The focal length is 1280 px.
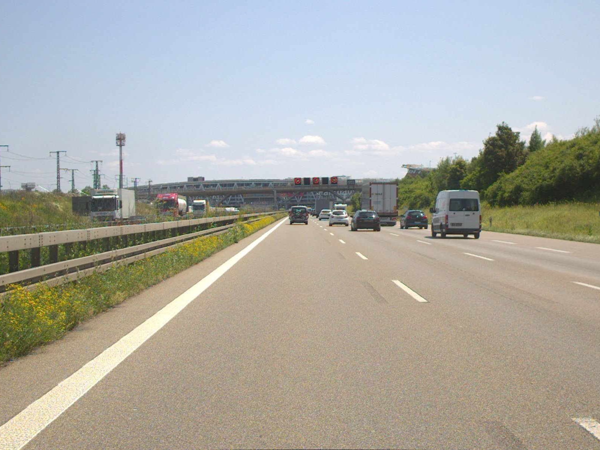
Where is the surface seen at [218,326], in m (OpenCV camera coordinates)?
(-1.06, 1.30, 16.62)

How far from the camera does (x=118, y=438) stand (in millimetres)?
8574

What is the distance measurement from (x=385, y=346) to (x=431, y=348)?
0.54 m

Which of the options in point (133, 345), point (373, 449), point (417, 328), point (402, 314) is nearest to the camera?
point (373, 449)

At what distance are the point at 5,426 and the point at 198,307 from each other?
10.5m

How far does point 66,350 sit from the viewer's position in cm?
1366

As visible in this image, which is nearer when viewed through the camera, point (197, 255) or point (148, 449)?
point (148, 449)

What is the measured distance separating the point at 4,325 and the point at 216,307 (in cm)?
701

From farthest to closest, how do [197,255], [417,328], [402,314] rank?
1. [197,255]
2. [402,314]
3. [417,328]

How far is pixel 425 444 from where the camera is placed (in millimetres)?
8390

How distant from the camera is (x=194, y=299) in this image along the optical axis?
21.3 meters

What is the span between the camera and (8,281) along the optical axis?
553 inches

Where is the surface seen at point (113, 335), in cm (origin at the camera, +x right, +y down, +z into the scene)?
(-222, 131, 1529)

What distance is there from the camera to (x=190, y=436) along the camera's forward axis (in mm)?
8636

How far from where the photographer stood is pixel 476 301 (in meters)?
21.1

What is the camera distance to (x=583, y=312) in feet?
62.7

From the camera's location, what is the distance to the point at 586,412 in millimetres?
9705

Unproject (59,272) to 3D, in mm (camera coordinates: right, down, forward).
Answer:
(-3121, 605, 16715)

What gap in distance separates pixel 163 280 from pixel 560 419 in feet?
53.8

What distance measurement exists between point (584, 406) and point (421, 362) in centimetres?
308

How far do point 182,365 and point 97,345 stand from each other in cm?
199

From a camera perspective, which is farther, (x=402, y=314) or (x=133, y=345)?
(x=402, y=314)

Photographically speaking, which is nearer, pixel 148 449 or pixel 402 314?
pixel 148 449
